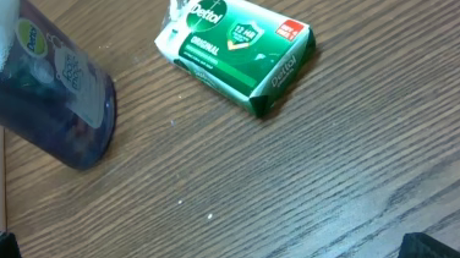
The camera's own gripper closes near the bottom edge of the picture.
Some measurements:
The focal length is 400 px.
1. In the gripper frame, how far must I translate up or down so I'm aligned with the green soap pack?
up 12 mm
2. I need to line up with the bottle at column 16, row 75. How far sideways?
left 96 mm
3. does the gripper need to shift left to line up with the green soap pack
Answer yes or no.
no
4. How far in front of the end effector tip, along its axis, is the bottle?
121 mm
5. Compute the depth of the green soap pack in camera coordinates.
221 mm
